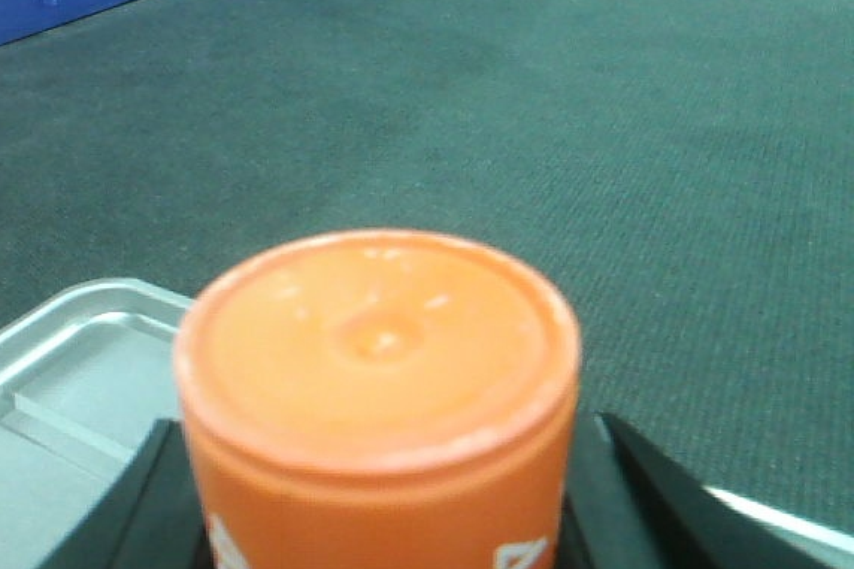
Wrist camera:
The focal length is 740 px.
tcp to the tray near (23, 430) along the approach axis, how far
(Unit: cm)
5.1 cm
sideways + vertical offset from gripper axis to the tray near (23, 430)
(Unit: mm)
left: 83 mm; down: 29 mm
